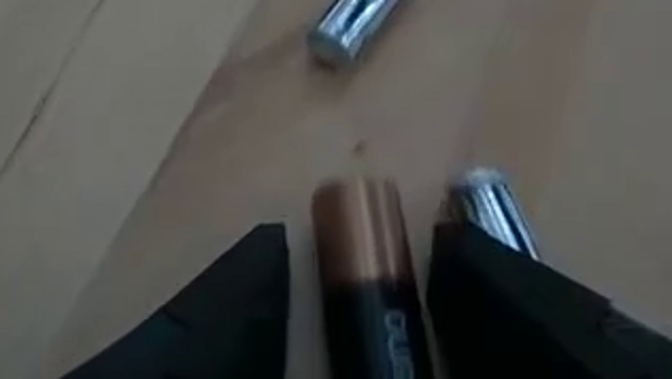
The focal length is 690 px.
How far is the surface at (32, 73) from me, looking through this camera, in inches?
4.8

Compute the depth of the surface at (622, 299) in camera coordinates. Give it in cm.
11.0

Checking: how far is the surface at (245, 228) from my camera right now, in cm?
11.2

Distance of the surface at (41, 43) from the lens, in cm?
12.6

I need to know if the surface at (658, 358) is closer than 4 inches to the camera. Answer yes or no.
yes

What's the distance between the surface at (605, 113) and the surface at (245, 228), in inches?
2.6

